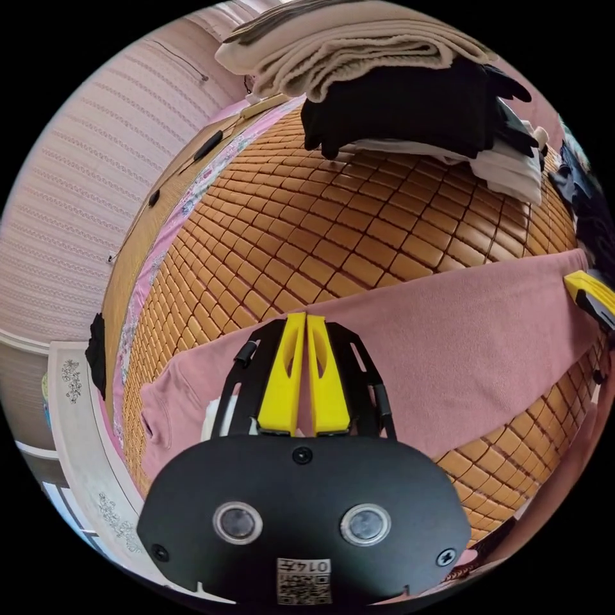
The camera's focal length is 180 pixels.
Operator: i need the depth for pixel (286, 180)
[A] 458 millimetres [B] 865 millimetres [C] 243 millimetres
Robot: [C]
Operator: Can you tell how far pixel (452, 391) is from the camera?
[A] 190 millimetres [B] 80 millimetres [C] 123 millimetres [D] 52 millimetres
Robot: [C]
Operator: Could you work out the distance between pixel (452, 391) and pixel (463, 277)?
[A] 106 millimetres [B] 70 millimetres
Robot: [A]
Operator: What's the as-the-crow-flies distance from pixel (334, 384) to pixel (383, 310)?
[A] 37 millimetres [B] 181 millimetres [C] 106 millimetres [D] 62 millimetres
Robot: [C]
